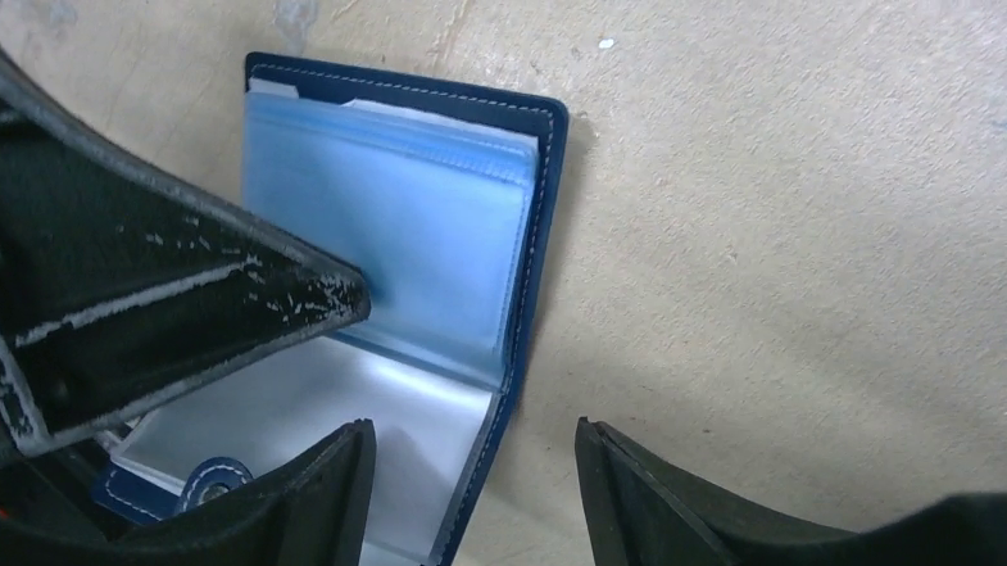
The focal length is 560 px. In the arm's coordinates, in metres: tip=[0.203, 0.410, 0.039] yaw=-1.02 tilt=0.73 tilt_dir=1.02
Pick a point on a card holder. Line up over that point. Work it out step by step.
Card holder: pixel (444, 368)
Spot straight below the gripper: (496, 432)
Gap right in the picture ≈ -0.017 m
Gap up in the picture ≈ 0.018 m
Picture right, in the arm's axes = (cos(yaw), sin(yaw)) = (cos(-1.02), sin(-1.02)) = (0.523, -0.852)
Picture up, in the arm's axes = (-sin(yaw), cos(yaw)) = (0.852, 0.523)
Move = gap right × picture right + gap up × picture up = -0.017 × (0.523, -0.852) + 0.018 × (0.852, 0.523) = (0.006, 0.024) m
Target = tip + move = (0.203, 0.410) + (0.006, 0.024) = (0.209, 0.434) m
Length of the move = √(0.006² + 0.024²) = 0.025 m
Lined up before the move (within 0.02 m)? 0.025 ≥ 0.02, so no
